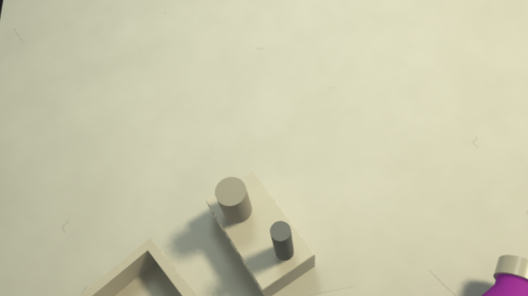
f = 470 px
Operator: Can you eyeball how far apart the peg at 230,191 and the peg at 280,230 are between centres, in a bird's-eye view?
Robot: 50 millimeters.
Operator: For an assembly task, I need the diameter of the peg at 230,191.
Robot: 23 millimeters.
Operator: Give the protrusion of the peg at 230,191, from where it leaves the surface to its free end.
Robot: 35 millimeters.
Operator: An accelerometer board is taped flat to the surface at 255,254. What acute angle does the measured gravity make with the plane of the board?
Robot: 90°.
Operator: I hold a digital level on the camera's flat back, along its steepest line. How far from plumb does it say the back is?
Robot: 60°.
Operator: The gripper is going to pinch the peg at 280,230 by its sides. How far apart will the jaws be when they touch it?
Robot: 14 millimeters.
